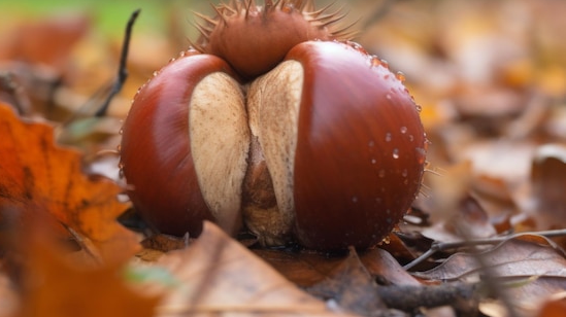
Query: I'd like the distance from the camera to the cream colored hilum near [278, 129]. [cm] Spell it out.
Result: Twenty centimetres
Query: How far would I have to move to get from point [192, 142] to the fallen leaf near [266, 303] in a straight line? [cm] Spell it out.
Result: Three centimetres
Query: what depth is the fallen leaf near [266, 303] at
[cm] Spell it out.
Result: Eighteen centimetres
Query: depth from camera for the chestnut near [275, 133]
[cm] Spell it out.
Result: Twenty centimetres
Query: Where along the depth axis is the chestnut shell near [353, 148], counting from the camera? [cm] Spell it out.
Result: Nineteen centimetres
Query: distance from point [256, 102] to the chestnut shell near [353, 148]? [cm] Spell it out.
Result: Two centimetres
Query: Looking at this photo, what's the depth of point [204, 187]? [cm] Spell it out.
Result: Twenty centimetres
